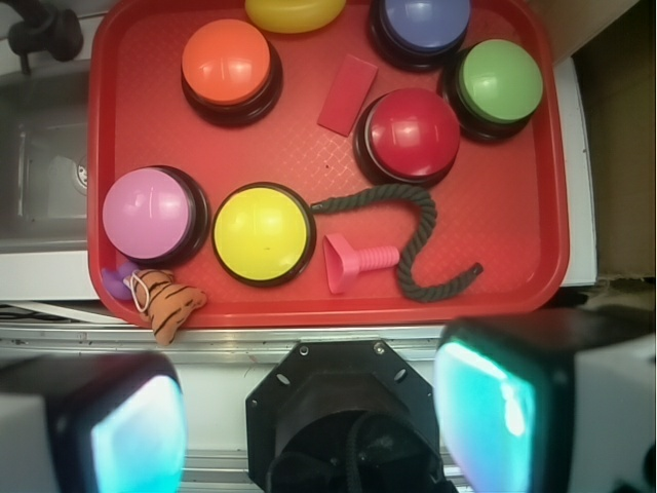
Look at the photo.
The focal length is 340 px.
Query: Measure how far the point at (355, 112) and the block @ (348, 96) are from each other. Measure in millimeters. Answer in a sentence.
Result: The distance from the point at (355, 112) to the block @ (348, 96) is 15 mm.
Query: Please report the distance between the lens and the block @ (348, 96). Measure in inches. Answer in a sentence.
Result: The block @ (348, 96) has a depth from the camera of 11.2 in.
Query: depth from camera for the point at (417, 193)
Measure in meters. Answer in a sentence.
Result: Along the camera's viewing axis, the point at (417, 193) is 0.268 m out.
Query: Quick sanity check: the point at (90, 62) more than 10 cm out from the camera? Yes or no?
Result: yes
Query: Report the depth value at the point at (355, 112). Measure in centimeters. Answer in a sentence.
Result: The distance from the camera to the point at (355, 112) is 28.4 cm.
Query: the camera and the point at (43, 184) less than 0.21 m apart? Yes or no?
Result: no
